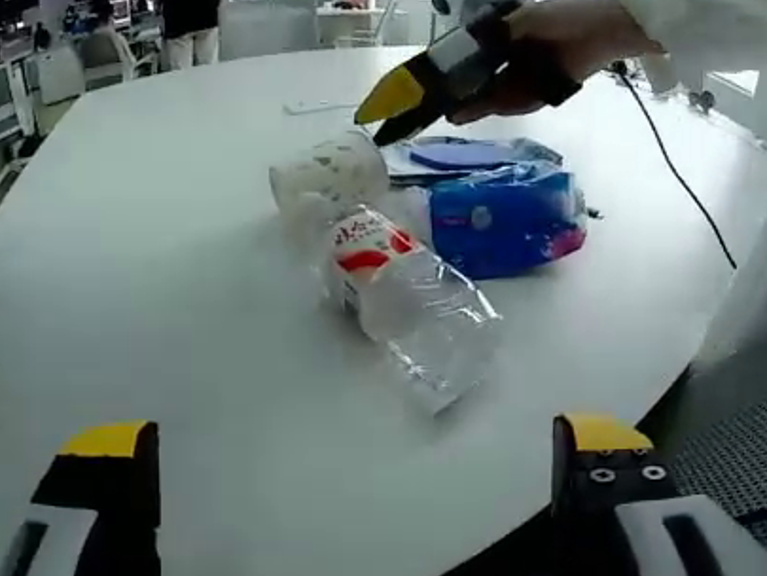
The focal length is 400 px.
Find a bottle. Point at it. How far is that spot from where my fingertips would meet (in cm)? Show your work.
Where the fingertips would meet: pixel (347, 402), depth ≈ 12.4 cm
Bottle: pixel (411, 300), depth ≈ 20.1 cm
Ahead = object depth - fingertip depth = 20.1 - 12.4 = 7.7 cm
Right of the fingertips ≈ 3.1 cm
Down from the fingertips ≈ -2.4 cm
Distance = √(ahead² + right² + down²) = √(7.7² + 3.1² + (-2.4)²) = 8.6 cm
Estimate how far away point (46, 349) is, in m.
0.213
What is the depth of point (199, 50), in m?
2.377
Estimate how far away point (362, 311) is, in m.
0.219
